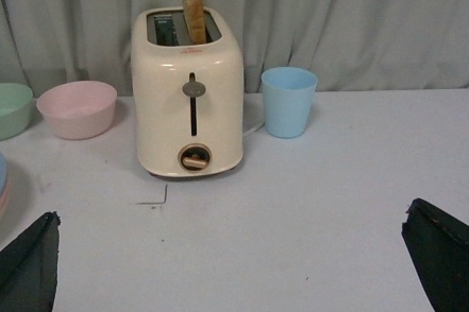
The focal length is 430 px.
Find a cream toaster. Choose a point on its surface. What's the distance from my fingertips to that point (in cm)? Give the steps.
Where the fingertips would meet: at (213, 214), depth ≈ 10.0 cm
Cream toaster: at (187, 85), depth ≈ 44.1 cm
Forward = object depth − fingertip depth = 44.1 − 10.0 = 34.1 cm
Right of the fingertips ≈ 0.0 cm
Down from the fingertips ≈ -5.8 cm
Straight-line distance = √(forward² + right² + down²) = √(34.1² + 0.0² + (-5.8)²) = 34.6 cm
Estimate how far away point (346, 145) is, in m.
0.59
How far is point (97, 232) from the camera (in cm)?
45.0
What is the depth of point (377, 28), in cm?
65.5
